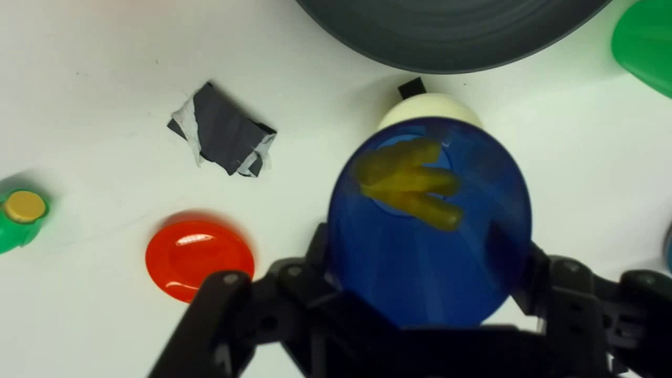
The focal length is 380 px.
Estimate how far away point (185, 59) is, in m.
0.280
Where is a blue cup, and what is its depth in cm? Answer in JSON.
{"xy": [437, 276], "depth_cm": 16.2}
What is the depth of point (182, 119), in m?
0.296
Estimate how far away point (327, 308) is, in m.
0.094
